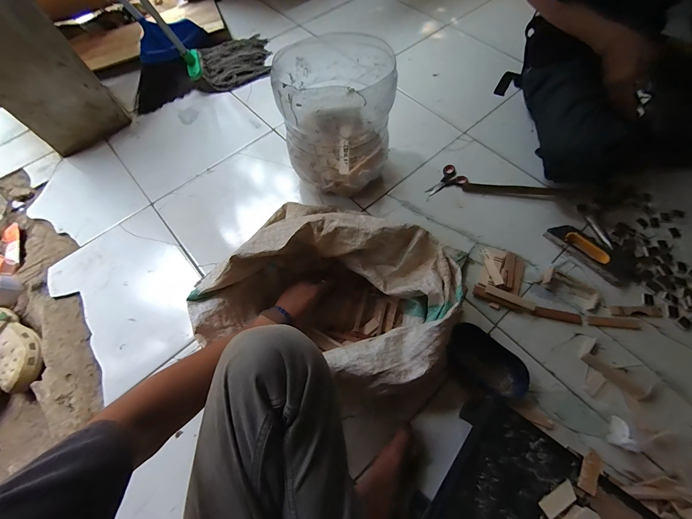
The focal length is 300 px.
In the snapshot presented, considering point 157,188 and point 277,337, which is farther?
point 157,188

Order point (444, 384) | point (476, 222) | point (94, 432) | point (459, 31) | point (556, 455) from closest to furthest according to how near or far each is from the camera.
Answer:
1. point (94, 432)
2. point (556, 455)
3. point (444, 384)
4. point (476, 222)
5. point (459, 31)

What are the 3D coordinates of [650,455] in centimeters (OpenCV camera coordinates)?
(50.8, 32.7, 49.2)

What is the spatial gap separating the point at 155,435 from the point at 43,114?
96.4 centimetres

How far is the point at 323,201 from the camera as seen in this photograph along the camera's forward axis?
2.498 ft

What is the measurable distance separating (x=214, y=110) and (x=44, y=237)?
57.5 centimetres

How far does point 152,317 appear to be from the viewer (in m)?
0.65

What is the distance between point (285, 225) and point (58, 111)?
797mm

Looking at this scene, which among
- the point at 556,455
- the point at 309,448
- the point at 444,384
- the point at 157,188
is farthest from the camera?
the point at 157,188

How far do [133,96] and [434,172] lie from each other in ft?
3.26

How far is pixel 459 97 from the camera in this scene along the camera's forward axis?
2.966 feet

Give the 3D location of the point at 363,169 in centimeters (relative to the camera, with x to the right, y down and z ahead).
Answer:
(4.0, -21.0, 68.8)

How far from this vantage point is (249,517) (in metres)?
0.32

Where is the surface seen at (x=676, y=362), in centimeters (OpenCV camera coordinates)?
(60.6, 19.0, 54.2)

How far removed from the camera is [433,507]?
1.291ft

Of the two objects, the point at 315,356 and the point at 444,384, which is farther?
the point at 444,384

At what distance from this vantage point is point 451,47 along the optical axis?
1.00 metres

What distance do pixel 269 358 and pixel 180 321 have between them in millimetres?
412

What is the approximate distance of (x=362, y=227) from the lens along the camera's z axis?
0.51 metres

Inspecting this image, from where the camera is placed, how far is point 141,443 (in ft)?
1.02

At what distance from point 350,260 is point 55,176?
2.981 feet

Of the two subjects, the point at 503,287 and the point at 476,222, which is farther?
the point at 476,222

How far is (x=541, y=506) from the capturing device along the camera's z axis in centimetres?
37.7
